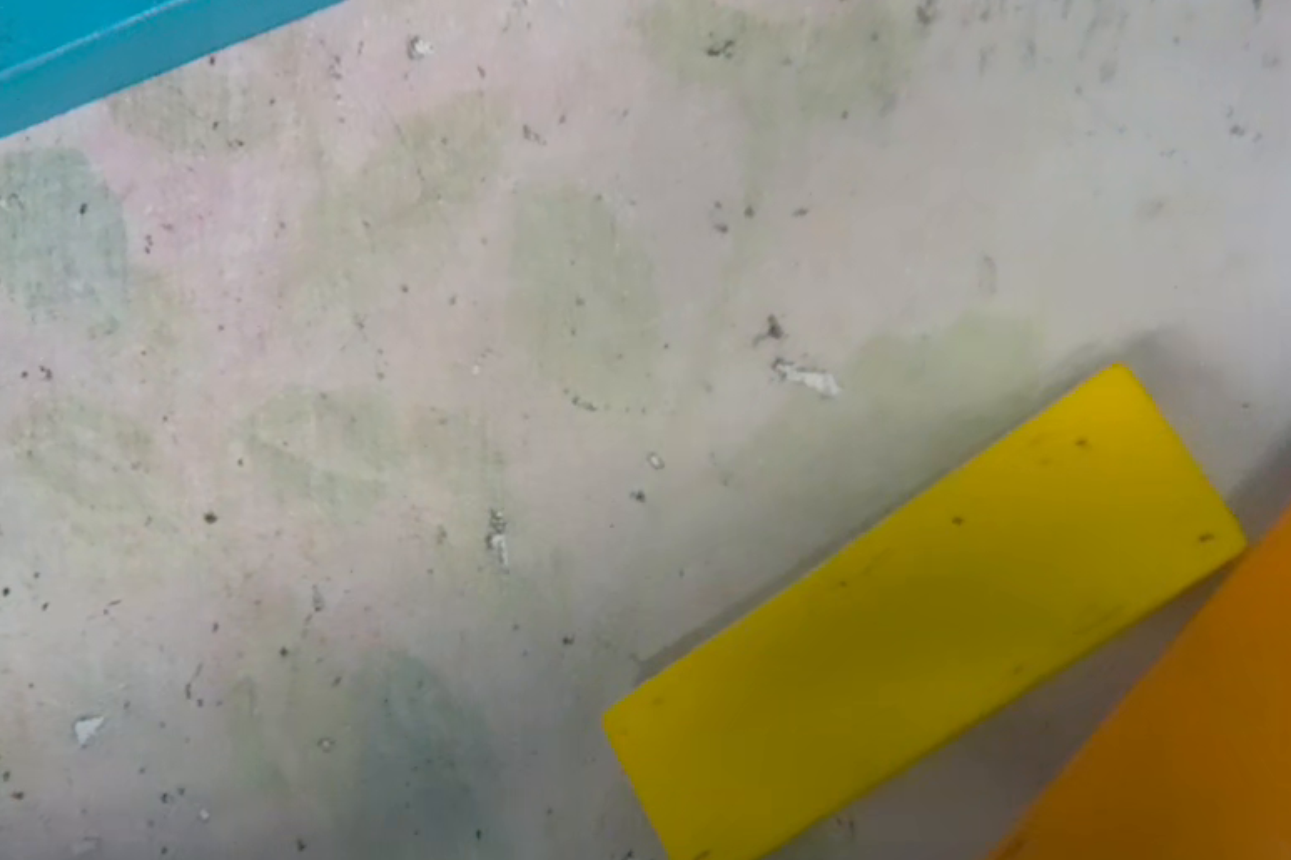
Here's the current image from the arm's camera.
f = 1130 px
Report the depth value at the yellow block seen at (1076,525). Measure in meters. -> 0.156
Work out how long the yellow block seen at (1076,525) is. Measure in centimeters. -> 9.1
